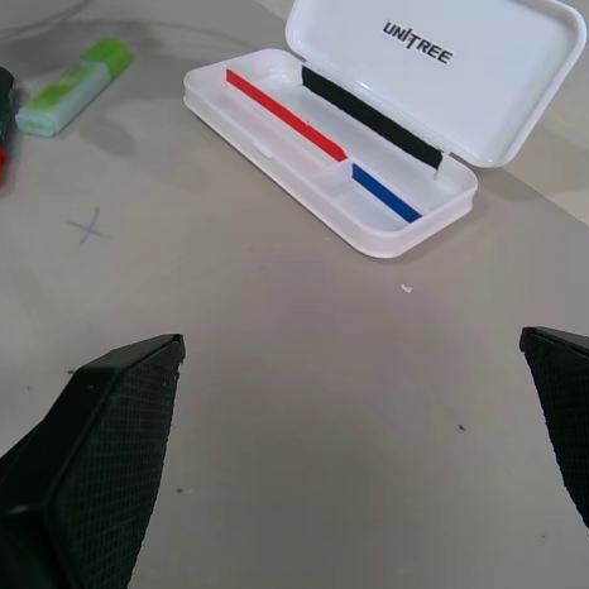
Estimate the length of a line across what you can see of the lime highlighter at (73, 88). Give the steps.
Actual span ≈ 2.5 cm
Edge pixels: (61, 75), (88, 104)
Span in pixels = √((88 - 61)² + (104 - 75)²) = 40 px
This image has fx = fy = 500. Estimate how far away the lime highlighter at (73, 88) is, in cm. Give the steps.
Depth = focal length · actual span / span in pixels = 500 · 2.5 / 40 = 31.2 cm
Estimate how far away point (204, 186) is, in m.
0.28
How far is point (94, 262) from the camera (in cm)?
23.9
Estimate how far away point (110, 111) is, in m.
0.33
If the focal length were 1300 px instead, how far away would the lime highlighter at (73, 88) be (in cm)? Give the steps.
Depth = focal length · actual span / span in pixels = 1300 · 2.5 / 40 = 81.2 cm
